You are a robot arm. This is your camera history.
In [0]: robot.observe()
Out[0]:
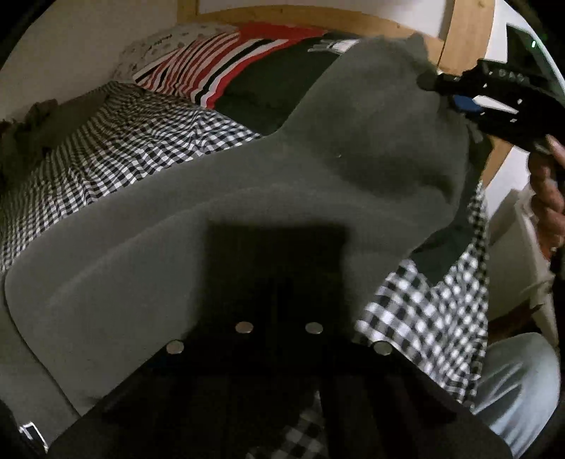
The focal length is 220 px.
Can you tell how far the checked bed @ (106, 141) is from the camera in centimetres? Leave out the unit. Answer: 27.4
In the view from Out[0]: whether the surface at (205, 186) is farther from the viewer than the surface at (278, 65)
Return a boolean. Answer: False
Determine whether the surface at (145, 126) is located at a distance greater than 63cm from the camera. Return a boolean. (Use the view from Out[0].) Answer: False
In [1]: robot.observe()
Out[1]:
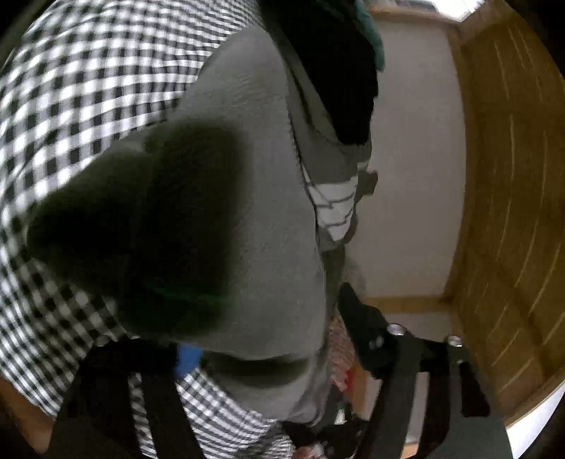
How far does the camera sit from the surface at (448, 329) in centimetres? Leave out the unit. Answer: 107.3
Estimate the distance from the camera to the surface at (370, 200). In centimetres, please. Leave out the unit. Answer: 117.7
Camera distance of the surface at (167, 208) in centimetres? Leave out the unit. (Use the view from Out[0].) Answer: 15.7
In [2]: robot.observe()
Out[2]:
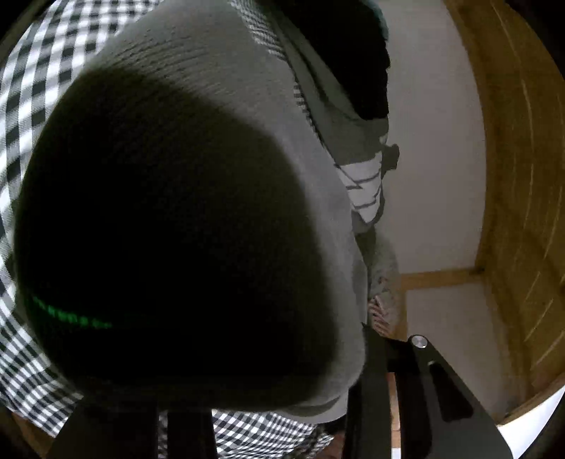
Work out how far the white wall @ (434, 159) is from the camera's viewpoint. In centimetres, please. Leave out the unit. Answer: 89.5
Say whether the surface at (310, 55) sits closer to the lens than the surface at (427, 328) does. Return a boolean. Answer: True
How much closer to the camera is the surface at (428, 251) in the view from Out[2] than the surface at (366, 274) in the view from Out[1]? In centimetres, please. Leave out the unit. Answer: 21.3
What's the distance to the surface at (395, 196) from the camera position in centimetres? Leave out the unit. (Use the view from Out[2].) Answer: 109.3
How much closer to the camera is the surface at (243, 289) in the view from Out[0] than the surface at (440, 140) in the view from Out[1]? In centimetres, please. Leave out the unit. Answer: 75.7
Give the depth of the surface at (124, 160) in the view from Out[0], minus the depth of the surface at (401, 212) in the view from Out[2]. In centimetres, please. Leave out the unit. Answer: -88.9
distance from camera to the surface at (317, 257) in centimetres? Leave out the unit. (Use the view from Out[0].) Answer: 14.2
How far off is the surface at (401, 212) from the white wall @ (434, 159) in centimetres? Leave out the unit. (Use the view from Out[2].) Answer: 37.9
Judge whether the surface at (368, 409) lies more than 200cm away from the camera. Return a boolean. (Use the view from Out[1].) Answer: False
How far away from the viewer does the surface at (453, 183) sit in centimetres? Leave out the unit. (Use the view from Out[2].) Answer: 91.1
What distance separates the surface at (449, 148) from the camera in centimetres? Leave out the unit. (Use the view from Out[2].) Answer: 82.6
